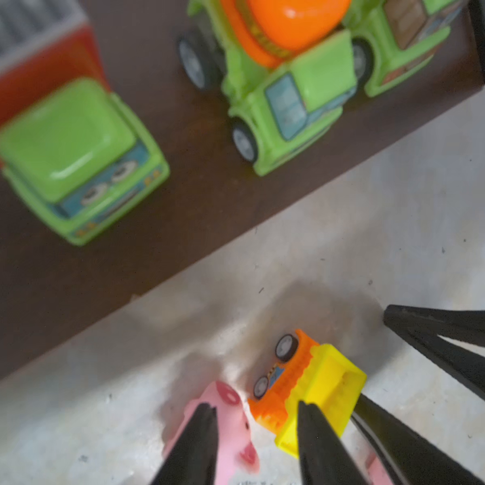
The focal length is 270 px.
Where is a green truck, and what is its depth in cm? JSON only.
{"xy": [286, 102], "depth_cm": 6.1}
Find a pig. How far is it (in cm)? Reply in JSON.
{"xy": [238, 455], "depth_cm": 10.0}
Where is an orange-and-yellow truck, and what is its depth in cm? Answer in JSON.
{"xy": [313, 374], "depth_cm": 11.5}
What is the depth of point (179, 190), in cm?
7.6
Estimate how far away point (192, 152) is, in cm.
7.7
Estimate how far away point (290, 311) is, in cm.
13.7
